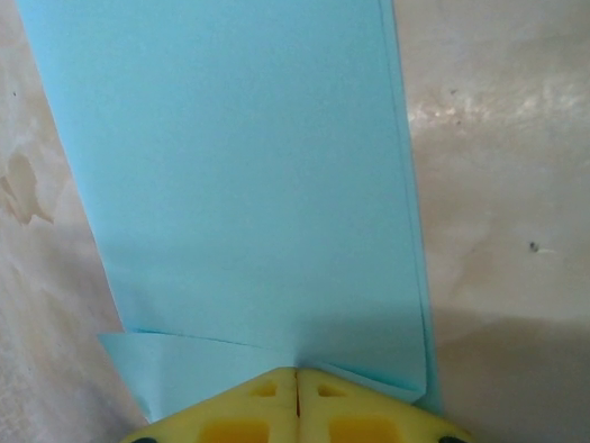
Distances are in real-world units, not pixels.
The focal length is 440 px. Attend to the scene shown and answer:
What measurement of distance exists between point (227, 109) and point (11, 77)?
4.10 inches

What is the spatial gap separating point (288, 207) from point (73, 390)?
0.578 ft

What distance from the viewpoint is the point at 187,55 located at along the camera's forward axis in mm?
86

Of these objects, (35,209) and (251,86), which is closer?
(251,86)

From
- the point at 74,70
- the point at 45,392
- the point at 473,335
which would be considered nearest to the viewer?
the point at 473,335

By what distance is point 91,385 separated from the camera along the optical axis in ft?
0.595

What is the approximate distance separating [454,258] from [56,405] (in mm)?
239

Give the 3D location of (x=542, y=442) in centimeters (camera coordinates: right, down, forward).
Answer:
(3.6, 3.2, 6.3)

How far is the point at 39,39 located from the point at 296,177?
3.77 inches

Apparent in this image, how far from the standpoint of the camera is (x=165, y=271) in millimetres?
114

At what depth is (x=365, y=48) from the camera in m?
0.063

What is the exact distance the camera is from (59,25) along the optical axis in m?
0.114

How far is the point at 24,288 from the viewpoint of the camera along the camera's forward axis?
20.3cm

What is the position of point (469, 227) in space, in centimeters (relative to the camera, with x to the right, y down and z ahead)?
(2.4, 0.1, 6.1)

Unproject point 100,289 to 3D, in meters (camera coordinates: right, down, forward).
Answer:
(-0.065, 0.023, 0.147)

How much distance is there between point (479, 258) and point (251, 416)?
0.141 ft

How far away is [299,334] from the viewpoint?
0.088m

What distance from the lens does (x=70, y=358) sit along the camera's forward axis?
0.622 ft

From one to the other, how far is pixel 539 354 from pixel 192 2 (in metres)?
0.081

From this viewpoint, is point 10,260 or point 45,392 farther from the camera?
point 45,392

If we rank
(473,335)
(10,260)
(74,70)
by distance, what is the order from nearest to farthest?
(473,335)
(74,70)
(10,260)

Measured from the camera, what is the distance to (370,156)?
67 mm

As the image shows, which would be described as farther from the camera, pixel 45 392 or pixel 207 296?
pixel 45 392
